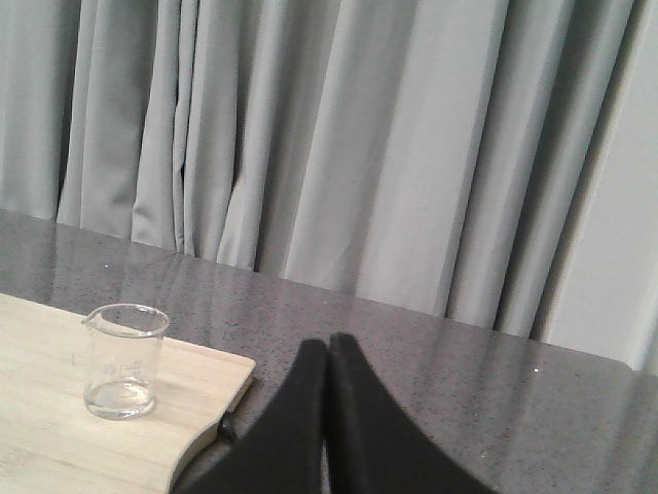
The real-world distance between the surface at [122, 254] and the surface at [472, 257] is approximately 498 mm.
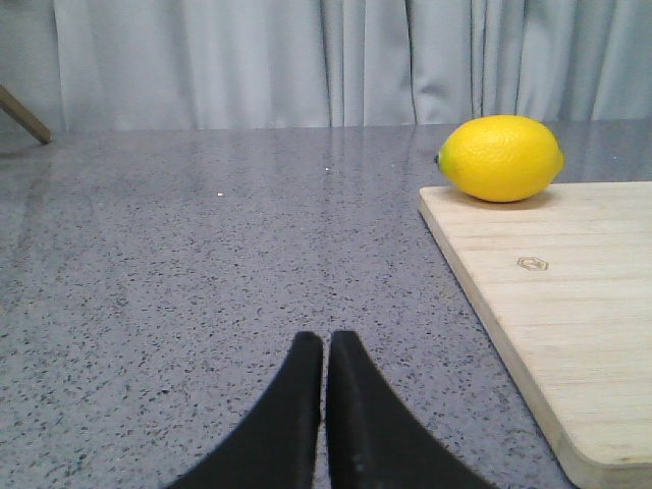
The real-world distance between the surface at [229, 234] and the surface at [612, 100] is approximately 618 mm.
